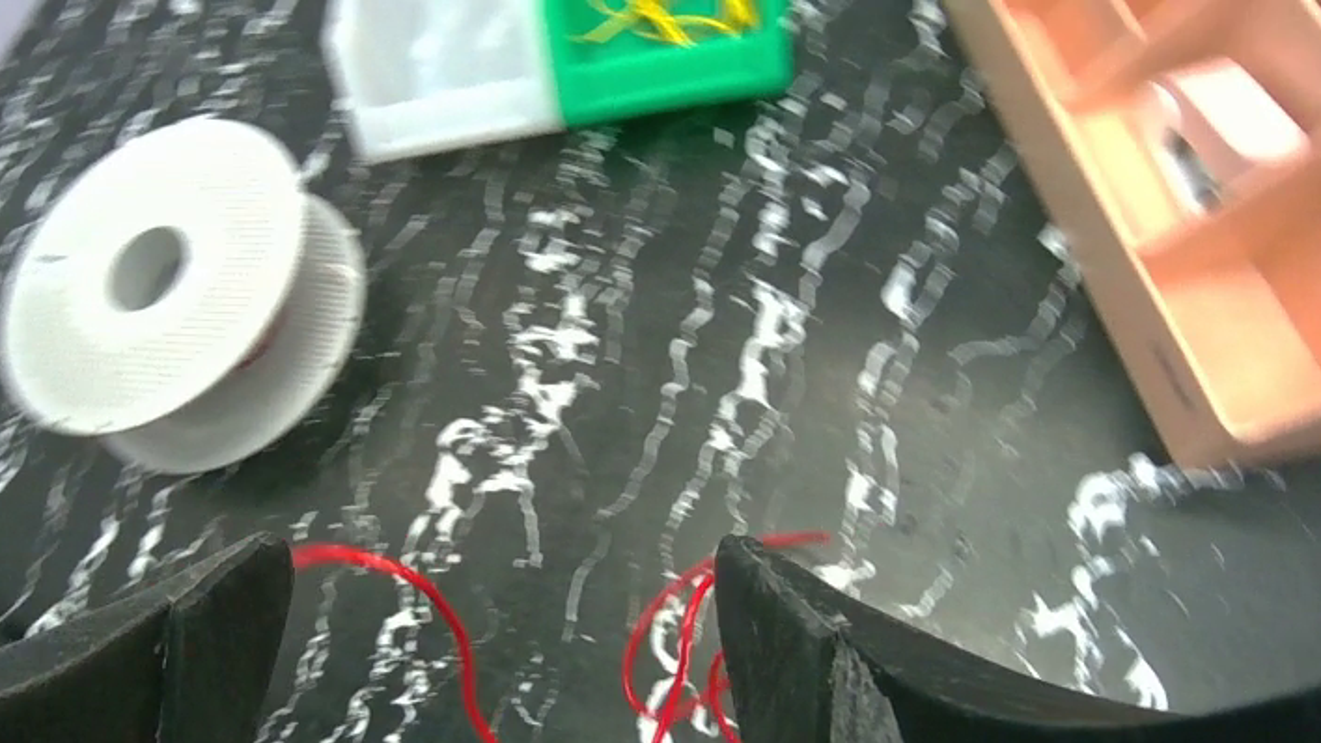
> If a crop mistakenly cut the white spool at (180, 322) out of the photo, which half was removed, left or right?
Left.
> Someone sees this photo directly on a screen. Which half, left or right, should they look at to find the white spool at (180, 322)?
Left.
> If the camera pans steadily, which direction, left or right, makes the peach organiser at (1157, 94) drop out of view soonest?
Left.
